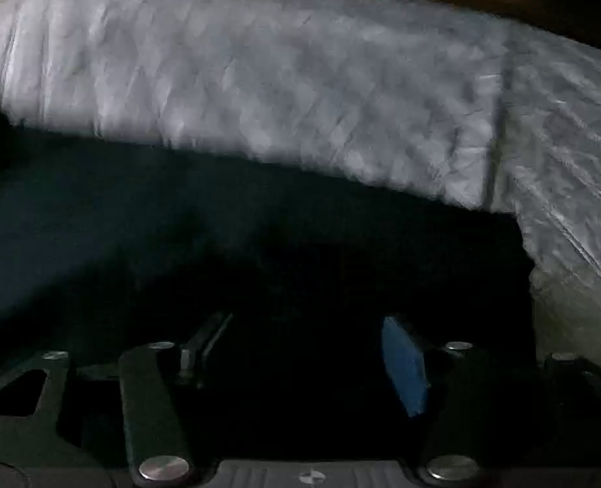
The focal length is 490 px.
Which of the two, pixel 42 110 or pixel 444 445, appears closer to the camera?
pixel 444 445

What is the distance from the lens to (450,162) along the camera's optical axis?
22.0cm

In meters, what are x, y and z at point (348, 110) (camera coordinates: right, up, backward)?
(0.025, 0.070, -0.251)

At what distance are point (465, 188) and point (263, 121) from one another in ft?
0.355

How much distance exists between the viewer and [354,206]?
0.188 m

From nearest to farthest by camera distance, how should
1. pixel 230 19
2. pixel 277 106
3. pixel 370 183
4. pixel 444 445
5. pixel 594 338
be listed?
1. pixel 444 445
2. pixel 594 338
3. pixel 370 183
4. pixel 277 106
5. pixel 230 19

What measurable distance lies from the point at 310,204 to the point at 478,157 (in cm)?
9.2

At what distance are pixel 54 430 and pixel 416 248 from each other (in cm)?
13.6

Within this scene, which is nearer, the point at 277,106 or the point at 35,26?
the point at 277,106

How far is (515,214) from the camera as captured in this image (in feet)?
0.645

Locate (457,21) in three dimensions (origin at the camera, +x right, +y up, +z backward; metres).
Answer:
(0.119, 0.170, -0.332)

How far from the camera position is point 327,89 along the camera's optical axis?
267 mm

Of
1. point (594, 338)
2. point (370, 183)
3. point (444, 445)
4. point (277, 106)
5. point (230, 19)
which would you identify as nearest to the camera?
point (444, 445)

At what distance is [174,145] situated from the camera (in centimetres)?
23.5

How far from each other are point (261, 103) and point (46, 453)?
0.228 m

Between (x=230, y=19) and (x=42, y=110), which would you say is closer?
(x=42, y=110)

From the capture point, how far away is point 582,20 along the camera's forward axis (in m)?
0.620

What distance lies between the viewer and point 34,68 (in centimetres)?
31.6

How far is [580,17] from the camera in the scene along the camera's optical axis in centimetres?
63.0

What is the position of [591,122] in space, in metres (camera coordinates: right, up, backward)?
(0.169, 0.069, -0.242)

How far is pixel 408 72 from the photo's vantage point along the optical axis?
279mm

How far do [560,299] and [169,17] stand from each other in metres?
0.346

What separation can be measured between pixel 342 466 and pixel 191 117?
0.226 meters
